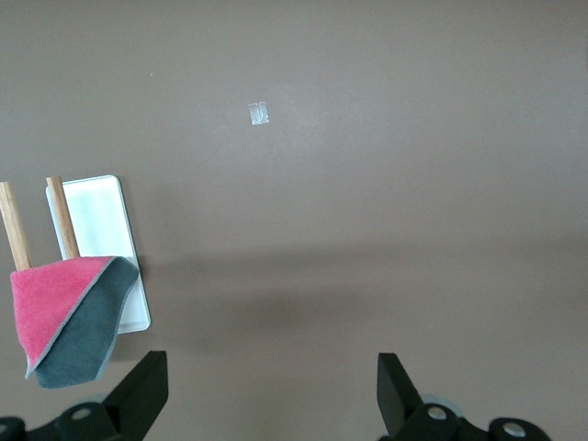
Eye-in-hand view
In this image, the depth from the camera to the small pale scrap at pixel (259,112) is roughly 509 mm.
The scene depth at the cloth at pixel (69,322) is 425 mm.
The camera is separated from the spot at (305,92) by 505 mm.
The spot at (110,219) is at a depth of 523 mm.
